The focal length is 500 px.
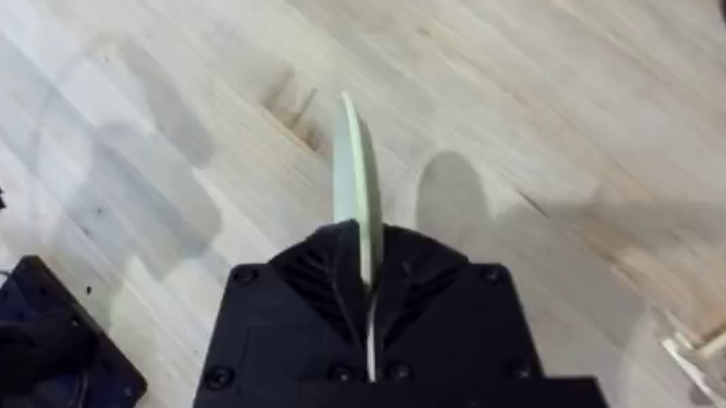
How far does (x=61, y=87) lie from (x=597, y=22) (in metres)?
0.541

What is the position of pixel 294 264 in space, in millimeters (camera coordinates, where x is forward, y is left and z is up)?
(160, 22, -19)

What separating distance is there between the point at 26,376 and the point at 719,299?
0.567 meters

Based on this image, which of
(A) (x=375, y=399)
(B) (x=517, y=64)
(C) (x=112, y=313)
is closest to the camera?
(A) (x=375, y=399)

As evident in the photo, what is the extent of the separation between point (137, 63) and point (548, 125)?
412 mm

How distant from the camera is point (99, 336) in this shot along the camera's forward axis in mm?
517

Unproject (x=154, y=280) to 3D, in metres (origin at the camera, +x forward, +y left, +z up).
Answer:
(0.508, 0.212, -0.078)

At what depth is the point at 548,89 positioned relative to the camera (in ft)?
1.354

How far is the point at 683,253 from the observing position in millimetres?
384

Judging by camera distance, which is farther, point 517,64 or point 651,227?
point 517,64

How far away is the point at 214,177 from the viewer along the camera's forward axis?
0.493 meters

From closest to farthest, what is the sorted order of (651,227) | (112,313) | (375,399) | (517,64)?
(375,399) < (651,227) < (517,64) < (112,313)

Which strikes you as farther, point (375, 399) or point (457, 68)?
point (457, 68)

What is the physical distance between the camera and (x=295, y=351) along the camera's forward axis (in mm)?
123

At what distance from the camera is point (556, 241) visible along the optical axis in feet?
1.341

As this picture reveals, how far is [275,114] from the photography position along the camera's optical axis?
47.7cm

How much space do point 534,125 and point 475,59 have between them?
0.077m

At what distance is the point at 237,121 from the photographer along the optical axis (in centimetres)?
48.7

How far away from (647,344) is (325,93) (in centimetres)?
34.3

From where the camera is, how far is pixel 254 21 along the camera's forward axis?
1.592ft

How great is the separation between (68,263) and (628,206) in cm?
55.0

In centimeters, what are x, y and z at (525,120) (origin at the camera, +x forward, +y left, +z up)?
(41.7, -13.7, 7.0)

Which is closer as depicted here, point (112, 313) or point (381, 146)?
point (381, 146)
